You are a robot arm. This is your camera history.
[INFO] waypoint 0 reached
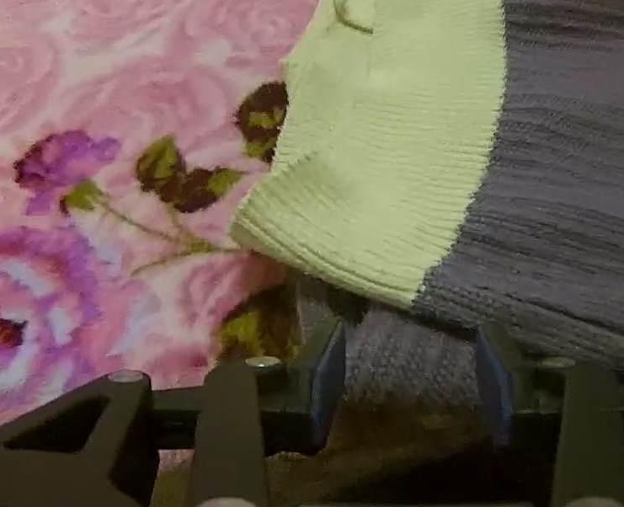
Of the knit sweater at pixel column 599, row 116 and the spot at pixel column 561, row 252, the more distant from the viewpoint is the knit sweater at pixel column 599, row 116.
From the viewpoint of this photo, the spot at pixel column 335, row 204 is 25.0 cm away.
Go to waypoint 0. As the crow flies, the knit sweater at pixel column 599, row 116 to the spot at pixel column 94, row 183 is 24.8 cm.
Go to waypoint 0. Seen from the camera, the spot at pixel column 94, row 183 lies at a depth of 30.9 cm.
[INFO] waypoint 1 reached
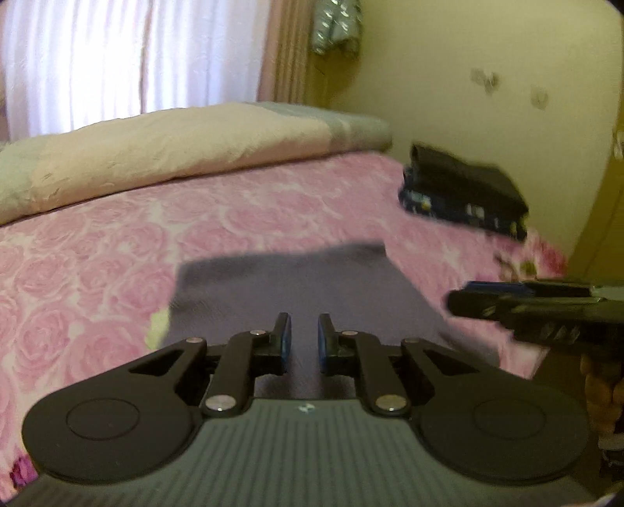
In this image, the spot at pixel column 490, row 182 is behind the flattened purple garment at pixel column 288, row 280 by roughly 29.0 cm.
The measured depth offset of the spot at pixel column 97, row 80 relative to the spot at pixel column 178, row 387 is 108.5 cm.
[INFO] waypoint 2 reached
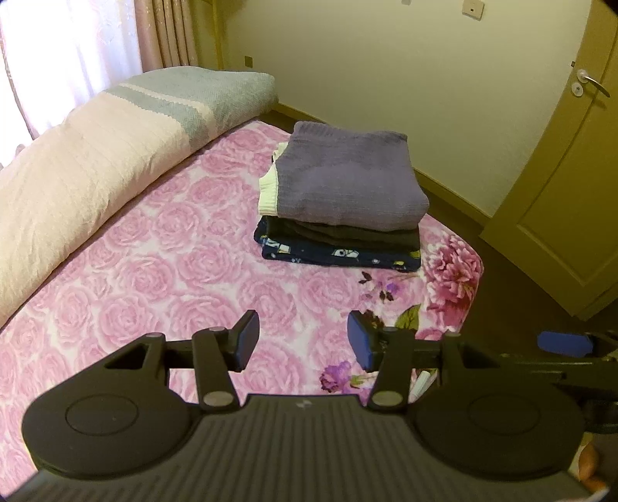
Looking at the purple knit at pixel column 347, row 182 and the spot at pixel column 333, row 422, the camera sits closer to the spot at pixel column 333, row 422.
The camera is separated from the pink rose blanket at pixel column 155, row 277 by 54.0 cm.
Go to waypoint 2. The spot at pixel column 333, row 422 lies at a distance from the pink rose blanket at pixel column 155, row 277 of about 57.8 cm.
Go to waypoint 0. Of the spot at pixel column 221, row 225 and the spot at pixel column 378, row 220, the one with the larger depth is the spot at pixel column 221, row 225.
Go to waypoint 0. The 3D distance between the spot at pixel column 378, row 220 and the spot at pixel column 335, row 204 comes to 1.8 cm.
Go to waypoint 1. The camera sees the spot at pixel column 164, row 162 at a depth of 61.2 cm.
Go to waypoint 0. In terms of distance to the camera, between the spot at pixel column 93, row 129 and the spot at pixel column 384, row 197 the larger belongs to the spot at pixel column 93, row 129.
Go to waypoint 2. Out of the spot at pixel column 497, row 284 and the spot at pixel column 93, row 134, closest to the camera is the spot at pixel column 93, row 134.
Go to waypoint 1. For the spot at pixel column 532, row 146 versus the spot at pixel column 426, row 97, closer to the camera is the spot at pixel column 532, row 146.
